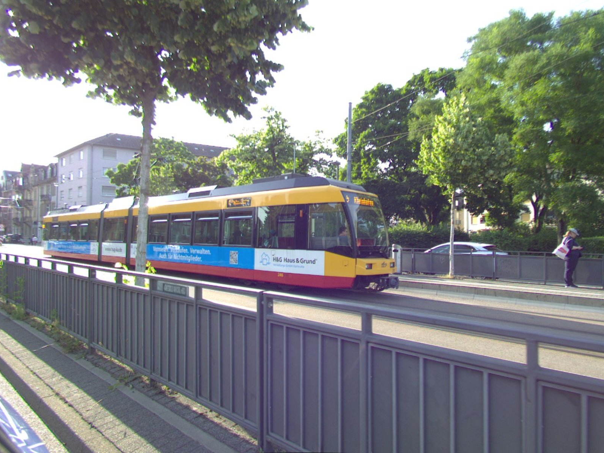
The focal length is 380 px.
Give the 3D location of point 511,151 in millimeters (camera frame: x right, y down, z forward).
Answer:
(6418, -2247, 11512)

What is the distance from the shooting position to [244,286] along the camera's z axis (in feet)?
40.6

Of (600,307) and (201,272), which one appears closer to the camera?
(600,307)

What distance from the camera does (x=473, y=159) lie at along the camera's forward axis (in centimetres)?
1182

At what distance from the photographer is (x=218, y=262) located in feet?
42.3

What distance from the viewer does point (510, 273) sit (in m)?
11.9

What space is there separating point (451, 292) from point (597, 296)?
3.18m

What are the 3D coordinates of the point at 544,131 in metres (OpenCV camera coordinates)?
(10.37, -3.95, 16.05)

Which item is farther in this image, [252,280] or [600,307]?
[252,280]

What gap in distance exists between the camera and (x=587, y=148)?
1597 cm

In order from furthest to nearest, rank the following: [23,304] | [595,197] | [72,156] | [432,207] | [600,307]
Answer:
1. [72,156]
2. [432,207]
3. [595,197]
4. [600,307]
5. [23,304]

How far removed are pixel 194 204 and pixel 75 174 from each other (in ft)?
194

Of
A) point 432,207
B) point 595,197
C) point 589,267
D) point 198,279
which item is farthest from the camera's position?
point 432,207

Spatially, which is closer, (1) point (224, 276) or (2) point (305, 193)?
(2) point (305, 193)

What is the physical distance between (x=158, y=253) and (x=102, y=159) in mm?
52257

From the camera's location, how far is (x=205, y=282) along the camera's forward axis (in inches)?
524

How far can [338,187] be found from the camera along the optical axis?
390 inches

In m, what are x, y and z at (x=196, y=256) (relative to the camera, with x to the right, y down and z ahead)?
(-3.86, 1.08, 13.77)

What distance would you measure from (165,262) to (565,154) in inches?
677

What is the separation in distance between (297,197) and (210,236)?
8.01 metres

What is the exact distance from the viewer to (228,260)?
12455mm

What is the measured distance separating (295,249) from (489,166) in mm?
7131

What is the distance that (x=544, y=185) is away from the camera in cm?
1781
